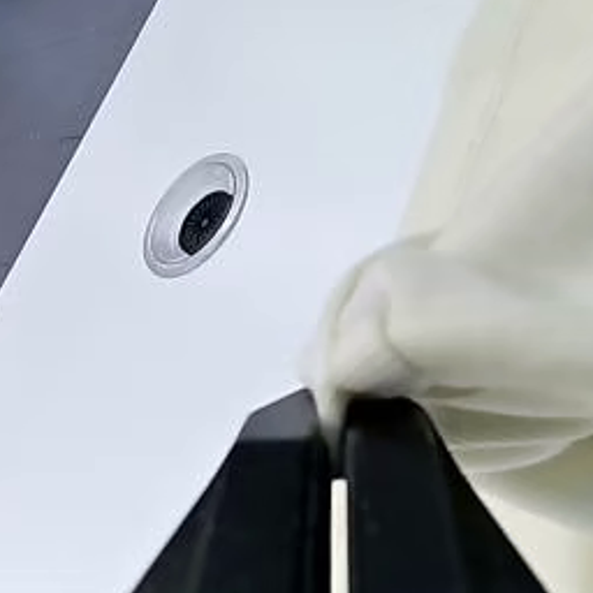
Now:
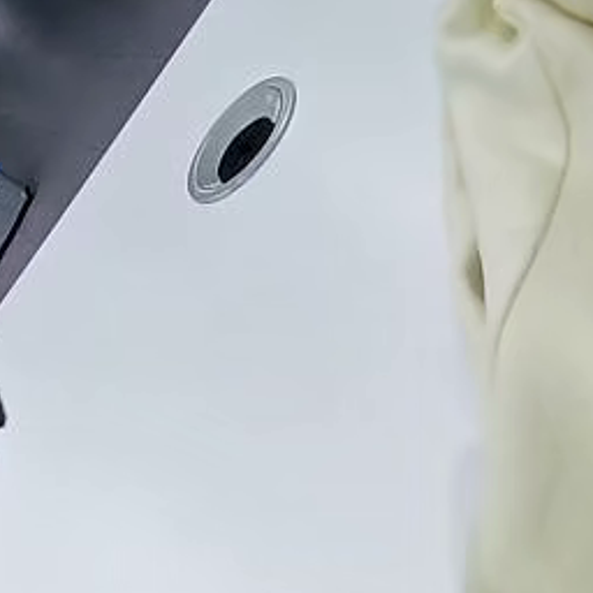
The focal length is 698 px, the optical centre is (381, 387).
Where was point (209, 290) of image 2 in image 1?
[209, 357]
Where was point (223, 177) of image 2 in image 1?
[188, 249]
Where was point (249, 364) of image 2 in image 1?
hidden
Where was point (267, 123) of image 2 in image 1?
[223, 196]
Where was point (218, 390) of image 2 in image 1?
hidden
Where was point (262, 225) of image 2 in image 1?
[252, 288]
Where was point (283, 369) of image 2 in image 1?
hidden
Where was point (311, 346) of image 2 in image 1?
hidden
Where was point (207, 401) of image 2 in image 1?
hidden
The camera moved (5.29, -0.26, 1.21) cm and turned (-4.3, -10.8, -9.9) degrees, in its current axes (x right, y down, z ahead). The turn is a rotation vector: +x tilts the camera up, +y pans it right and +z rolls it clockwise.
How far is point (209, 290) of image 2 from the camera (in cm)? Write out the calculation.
In image 1: (209, 357)
Lens distortion: small
With the camera's turn undone = (209, 357) rotated by (4.3, 10.8, 9.9) degrees = (355, 288)
Disparity in x = 355 − 209 = 146 px
Pixels from centre = 355 − 381 = -26 px
Depth = (focal length × move right − pixels from centre × move ahead) / disparity = (698 × 5.29 − (-26) × 1.21) / 146 = (3692.42 − (-31.46)) / 146 = 3723.88 / 146 = 25.5 cm
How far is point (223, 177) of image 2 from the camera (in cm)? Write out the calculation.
In image 1: (188, 249)
Lens distortion: small
With the camera's turn undone = (188, 249) rotated by (4.3, 10.8, 9.9) degrees = (352, 179)
Disparity in x = 352 − 223 = 129 px
Pixels from centre = 352 − 381 = -29 px
Depth = (focal length × move right − pixels from centre × move ahead) / disparity = (698 × 5.29 − (-29) × 1.21) / 129 = (3692.42 − (-35.09)) / 129 = 3727.51 / 129 = 28.9 cm
